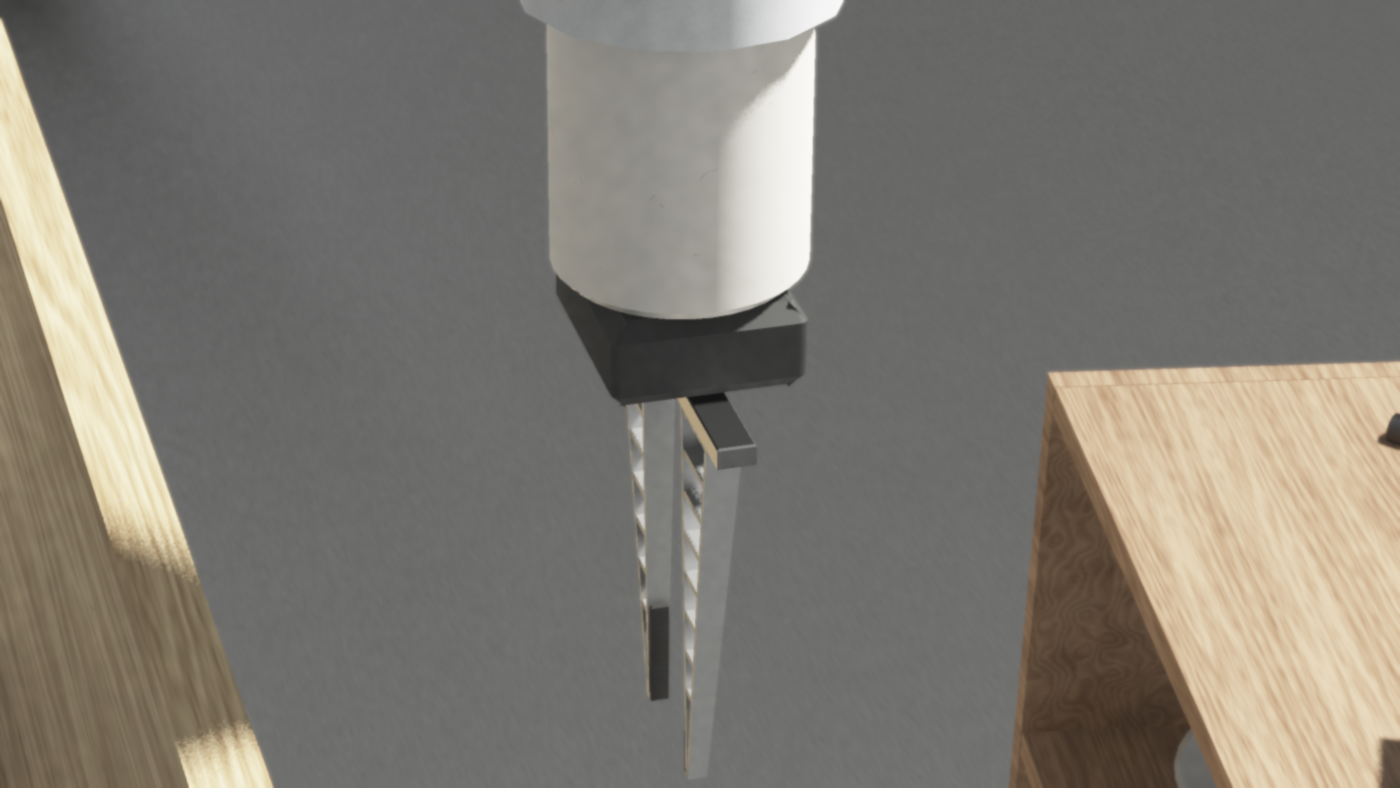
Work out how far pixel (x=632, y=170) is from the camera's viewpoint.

I'd estimate 87.4 centimeters.

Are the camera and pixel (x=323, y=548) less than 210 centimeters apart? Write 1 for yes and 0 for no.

0

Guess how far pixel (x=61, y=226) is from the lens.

About 116.4 centimeters from the camera.

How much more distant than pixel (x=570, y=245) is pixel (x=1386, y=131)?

Around 308.2 centimeters deeper.

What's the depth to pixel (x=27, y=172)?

Close to 119.8 centimeters.

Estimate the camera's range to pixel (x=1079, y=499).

Somewhere near 176.0 centimeters.

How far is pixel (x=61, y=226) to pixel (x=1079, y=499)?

roughly 72.2 centimeters

